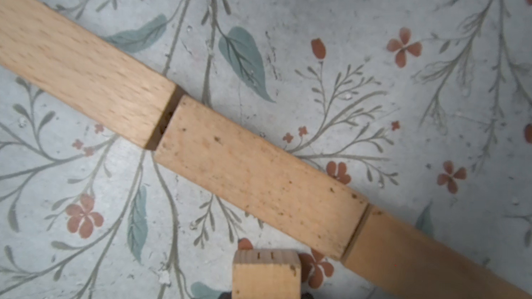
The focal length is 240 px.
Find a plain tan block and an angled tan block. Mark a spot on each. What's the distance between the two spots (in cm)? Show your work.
Plain tan block: pixel (404, 261), depth ~ 8.9 cm
Angled tan block: pixel (6, 24), depth ~ 8.3 cm
Gap in the image plane ~ 16.1 cm
Depth gap = 8.9 - 8.3 = 0.6 cm
Straight-line distance = sqrt(gap in the image plane**2 + depth gap**2) = sqrt(16.1**2 + 0.6**2) = 16.1 cm
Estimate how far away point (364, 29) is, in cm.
10.1
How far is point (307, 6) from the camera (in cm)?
10.0
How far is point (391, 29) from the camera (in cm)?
10.1
